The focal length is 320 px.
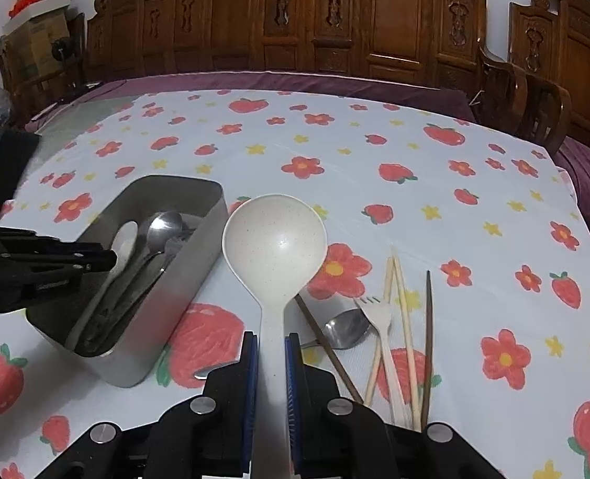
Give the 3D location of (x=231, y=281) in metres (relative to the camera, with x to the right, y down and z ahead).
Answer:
(-0.058, 0.038, 0.290)

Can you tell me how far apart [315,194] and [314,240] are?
227 millimetres

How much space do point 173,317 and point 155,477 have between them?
8.29 inches

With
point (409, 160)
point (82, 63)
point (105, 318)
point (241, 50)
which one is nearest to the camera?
point (105, 318)

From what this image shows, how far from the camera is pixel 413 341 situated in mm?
241

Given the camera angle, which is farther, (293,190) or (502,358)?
(293,190)

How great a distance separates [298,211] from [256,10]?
54.50 inches

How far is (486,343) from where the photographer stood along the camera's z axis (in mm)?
233

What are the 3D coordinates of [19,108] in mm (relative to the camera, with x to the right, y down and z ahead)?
(-1532, -798, 1212)

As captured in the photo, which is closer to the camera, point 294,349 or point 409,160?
point 294,349

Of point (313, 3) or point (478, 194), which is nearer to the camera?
point (478, 194)

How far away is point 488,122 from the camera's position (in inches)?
29.73

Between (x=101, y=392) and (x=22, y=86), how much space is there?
1934 millimetres

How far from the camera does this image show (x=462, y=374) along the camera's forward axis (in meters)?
0.215

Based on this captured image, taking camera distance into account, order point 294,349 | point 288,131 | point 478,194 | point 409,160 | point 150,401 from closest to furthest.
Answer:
point 294,349 → point 150,401 → point 478,194 → point 409,160 → point 288,131

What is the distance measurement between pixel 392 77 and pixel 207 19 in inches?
34.34

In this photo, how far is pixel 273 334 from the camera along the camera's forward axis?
0.122m

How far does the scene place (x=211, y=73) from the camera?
49.73 inches

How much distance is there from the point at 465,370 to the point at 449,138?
0.426m

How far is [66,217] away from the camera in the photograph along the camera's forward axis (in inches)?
14.90

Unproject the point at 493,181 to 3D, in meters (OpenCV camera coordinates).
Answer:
(0.296, -0.091, 0.410)

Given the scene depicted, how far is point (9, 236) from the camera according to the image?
176 mm

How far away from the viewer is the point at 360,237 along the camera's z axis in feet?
1.075
